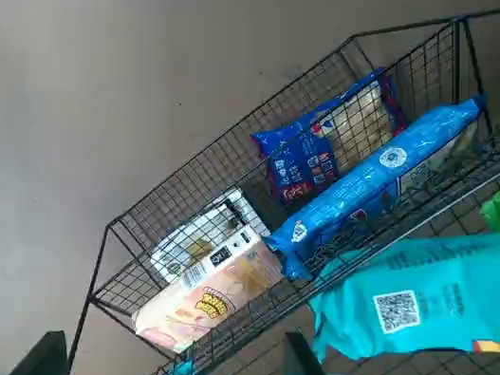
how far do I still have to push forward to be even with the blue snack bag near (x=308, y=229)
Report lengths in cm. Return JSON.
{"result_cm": 18.7}

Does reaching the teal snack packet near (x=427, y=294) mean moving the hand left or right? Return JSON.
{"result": "right"}

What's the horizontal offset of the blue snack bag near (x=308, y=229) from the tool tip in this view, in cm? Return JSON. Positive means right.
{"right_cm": 11.1}

